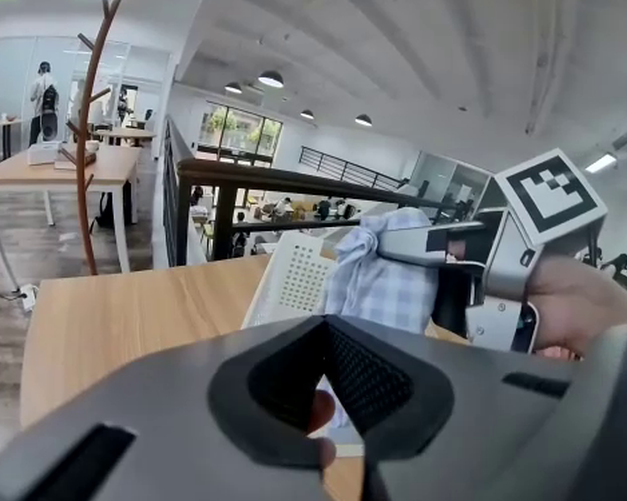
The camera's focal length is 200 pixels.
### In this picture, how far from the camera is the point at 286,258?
44.9cm

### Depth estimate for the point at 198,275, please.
51.7cm

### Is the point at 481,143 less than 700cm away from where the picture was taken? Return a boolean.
true

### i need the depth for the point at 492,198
433.3cm

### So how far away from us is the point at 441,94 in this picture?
356.1cm

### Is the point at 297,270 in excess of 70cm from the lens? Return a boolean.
false

